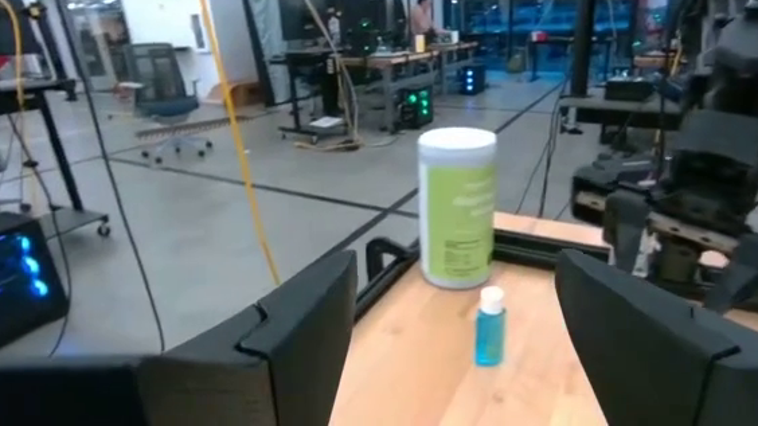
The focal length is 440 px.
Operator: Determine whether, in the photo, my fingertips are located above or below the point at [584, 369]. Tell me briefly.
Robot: In the photo, the fingertips are above the point at [584, 369].
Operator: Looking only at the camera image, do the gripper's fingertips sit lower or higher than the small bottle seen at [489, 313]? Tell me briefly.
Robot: In the camera image, the gripper's fingertips appear higher than the small bottle seen at [489, 313].
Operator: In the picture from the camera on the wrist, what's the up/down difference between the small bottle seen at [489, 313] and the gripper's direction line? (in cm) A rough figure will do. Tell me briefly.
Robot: Jog 22 centimeters down.
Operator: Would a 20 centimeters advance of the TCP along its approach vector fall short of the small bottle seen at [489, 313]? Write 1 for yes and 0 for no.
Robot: 1
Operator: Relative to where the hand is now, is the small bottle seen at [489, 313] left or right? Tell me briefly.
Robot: Hmm, right.
